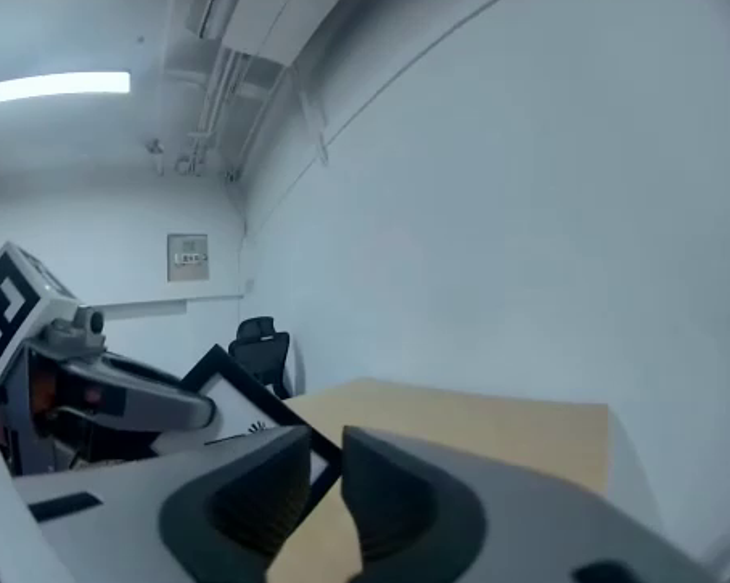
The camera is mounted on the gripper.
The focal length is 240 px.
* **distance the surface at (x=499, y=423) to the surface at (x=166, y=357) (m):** 2.55
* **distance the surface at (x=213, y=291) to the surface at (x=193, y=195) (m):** 1.06
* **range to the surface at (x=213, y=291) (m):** 2.12
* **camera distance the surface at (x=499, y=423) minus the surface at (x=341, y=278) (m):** -0.70
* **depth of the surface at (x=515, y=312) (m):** 0.64
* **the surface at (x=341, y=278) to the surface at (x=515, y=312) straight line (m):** 0.79
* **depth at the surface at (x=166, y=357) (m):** 1.78
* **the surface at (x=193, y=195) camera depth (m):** 2.07
